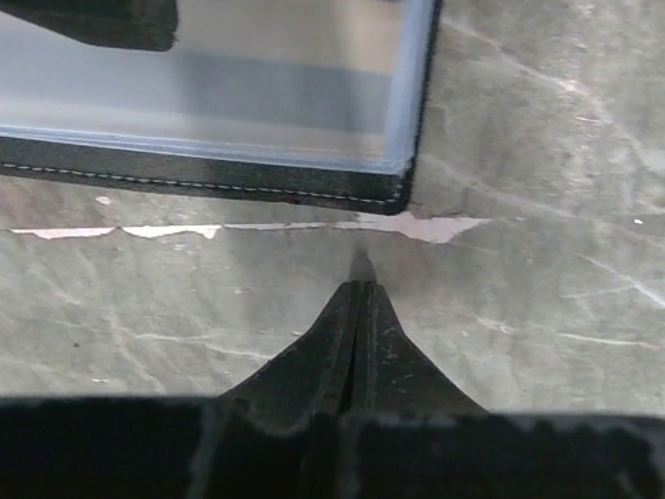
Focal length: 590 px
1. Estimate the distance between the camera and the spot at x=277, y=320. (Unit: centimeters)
approx. 16.1 cm
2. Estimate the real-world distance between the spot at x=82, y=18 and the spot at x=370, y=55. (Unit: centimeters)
approx. 6.1 cm
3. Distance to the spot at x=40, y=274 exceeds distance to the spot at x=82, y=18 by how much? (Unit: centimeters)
approx. 8.5 cm
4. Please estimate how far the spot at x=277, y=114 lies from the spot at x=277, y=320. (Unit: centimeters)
approx. 5.9 cm
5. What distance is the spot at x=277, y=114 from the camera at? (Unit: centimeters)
approx. 12.7 cm
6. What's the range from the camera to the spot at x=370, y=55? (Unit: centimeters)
approx. 12.0 cm
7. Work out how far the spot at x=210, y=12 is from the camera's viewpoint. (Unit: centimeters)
approx. 11.7 cm
